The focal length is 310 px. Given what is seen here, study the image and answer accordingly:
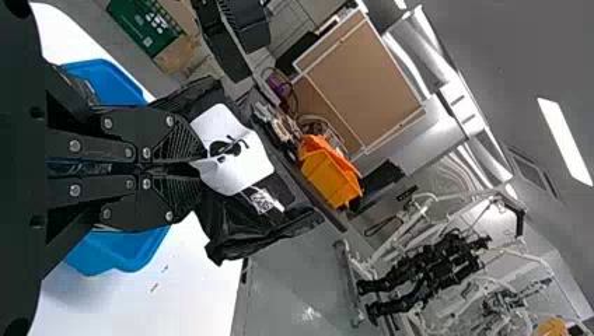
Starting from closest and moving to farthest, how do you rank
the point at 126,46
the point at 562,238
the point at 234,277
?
the point at 234,277, the point at 126,46, the point at 562,238

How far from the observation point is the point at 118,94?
1.667 feet

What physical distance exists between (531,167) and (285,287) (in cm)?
422.4

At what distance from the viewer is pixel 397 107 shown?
11.769 feet

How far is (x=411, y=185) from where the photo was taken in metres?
4.87

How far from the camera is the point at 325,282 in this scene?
2.76 metres

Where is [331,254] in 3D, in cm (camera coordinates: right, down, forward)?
(32.1, 95.5, 331.7)

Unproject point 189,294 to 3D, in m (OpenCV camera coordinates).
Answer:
(-0.166, 0.190, 0.448)

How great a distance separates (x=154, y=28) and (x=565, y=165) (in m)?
4.79

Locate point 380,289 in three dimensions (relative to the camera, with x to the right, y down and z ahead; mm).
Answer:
(745, 1164, 2875)

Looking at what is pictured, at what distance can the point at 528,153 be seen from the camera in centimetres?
431.5

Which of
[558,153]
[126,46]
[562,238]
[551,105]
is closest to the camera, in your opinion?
[126,46]

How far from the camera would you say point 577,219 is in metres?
4.34

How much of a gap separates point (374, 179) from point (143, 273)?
4786 millimetres

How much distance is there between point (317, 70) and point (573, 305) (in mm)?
6698

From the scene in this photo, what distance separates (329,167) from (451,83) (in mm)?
3730

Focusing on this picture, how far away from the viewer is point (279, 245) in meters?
2.53

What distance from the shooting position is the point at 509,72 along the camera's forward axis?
3.40 meters

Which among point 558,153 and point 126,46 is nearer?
point 126,46

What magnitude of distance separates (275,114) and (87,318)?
4.527ft

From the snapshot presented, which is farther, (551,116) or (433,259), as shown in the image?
(551,116)

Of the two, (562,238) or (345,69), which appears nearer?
(345,69)

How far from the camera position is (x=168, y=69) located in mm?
2845
